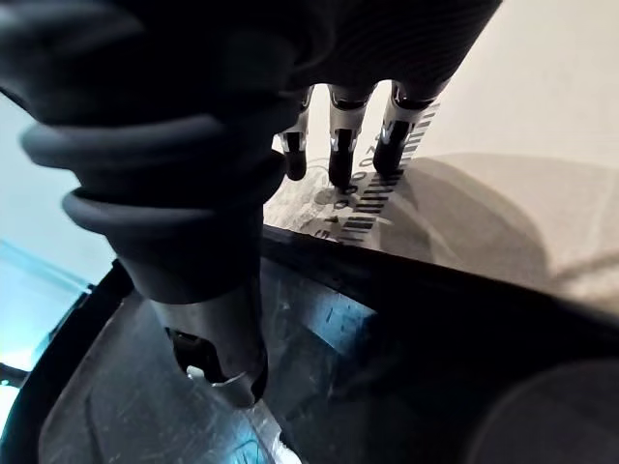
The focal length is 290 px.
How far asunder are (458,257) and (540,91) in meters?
0.078

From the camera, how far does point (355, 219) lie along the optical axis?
0.481ft

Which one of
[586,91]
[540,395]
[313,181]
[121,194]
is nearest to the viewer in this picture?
[121,194]

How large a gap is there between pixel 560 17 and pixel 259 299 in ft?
0.610

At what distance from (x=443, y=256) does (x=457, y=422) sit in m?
0.054

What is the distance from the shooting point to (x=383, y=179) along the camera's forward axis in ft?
0.486

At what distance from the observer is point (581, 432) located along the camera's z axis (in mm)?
67

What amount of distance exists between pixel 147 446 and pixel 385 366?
0.128 metres

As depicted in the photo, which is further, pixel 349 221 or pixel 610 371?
pixel 349 221

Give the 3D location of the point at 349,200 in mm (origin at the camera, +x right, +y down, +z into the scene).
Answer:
(26, -23, 158)

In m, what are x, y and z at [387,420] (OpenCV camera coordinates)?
(0.027, 0.056, 0.091)

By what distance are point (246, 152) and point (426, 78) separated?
0.058 meters

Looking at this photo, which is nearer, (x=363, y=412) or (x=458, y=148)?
(x=363, y=412)

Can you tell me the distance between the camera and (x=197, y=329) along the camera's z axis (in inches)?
2.80

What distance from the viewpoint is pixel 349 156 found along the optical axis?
148 mm

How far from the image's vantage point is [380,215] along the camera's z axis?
0.139m

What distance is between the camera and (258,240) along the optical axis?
0.069m

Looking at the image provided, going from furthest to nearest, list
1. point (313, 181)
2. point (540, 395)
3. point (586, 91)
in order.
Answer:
point (313, 181), point (586, 91), point (540, 395)

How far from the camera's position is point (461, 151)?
0.415 feet

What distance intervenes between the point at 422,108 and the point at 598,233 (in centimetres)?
6.7

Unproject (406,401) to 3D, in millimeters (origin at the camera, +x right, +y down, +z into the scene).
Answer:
(33, 50, 93)

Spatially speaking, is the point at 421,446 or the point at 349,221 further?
the point at 349,221

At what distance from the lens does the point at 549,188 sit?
3.73 inches
